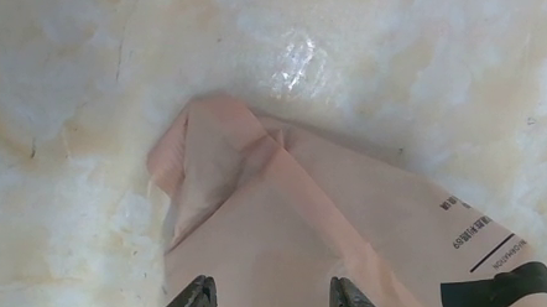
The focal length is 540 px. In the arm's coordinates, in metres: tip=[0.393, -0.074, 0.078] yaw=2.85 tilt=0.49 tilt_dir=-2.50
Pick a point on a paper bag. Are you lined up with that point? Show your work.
Paper bag: pixel (297, 213)
Where the gripper would land: (250, 252)
Gap right in the picture ~ 0.015 m
Gap up in the picture ~ 0.012 m
Picture right, in the arm's axes = (cos(yaw), sin(yaw)) = (cos(2.85), sin(2.85)) = (-0.958, 0.287)
Picture up, in the arm's axes = (-sin(yaw), cos(yaw)) = (-0.287, -0.958)
Move = gap right * picture right + gap up * picture up = 0.015 * (-0.958, 0.287) + 0.012 * (-0.287, -0.958) = (-0.018, -0.007) m
Target = tip + move = (0.393, -0.074) + (-0.018, -0.007) = (0.375, -0.081) m
Length of the move = sqrt((-0.018)**2 + (-0.007)**2) = 0.019 m
Lined up (within 0.02 m)? 0.019 < 0.02, so yes
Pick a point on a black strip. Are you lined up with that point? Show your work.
Black strip: pixel (477, 300)
Where the gripper would land: (250, 252)
Gap right in the picture ~ 0.061 m
Gap up in the picture ~ -0.009 m
Picture right, in the arm's axes = (cos(yaw), sin(yaw)) = (cos(2.85), sin(2.85)) = (-0.958, 0.287)
Picture up, in the arm's axes = (-sin(yaw), cos(yaw)) = (-0.287, -0.958)
Move = gap right * picture right + gap up * picture up = 0.061 * (-0.958, 0.287) + (-0.009) * (-0.287, -0.958) = (-0.056, 0.026) m
Target = tip + move = (0.393, -0.074) + (-0.056, 0.026) = (0.337, -0.048) m
Length of the move = sqrt((-0.056)**2 + 0.026**2) = 0.062 m
Lined up (within 0.02 m)? 0.062 >= 0.02, so no
